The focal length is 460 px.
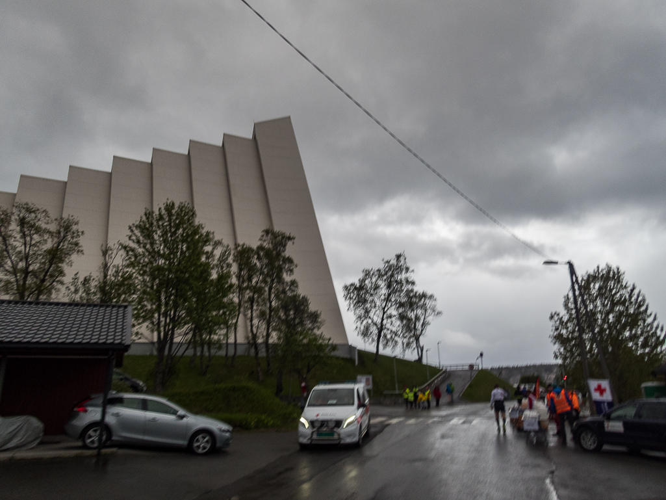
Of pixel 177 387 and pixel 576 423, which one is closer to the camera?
pixel 576 423

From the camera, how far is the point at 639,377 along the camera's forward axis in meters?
26.5

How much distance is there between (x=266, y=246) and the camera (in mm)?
38219

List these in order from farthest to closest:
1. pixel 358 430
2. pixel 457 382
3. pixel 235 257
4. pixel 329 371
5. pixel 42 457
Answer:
pixel 457 382, pixel 329 371, pixel 235 257, pixel 358 430, pixel 42 457

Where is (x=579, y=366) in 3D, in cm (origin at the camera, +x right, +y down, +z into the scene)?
(1582, 745, 2972)

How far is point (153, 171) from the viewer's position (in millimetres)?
54219

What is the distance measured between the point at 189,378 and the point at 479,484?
2903 cm

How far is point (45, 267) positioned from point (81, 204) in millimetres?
29214

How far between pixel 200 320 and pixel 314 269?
27799mm

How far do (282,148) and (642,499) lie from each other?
54312 mm

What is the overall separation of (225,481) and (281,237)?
25.8m

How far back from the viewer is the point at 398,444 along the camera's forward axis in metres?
13.0

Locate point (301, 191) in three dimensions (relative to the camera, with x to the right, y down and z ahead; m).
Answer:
(-3.65, -6.85, 54.34)

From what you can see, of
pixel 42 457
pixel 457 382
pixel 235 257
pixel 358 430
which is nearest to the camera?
pixel 42 457

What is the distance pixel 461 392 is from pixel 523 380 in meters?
22.7

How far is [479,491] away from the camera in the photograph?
23.8 ft

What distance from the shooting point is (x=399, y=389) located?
4434 centimetres

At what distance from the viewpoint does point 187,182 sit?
55312 mm

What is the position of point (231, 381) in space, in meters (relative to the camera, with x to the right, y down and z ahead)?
(-7.41, 9.60, 33.91)

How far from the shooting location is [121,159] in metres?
55.0

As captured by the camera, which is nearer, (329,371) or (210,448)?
(210,448)

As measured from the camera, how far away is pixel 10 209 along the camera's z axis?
5391cm

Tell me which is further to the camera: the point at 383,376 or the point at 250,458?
the point at 383,376
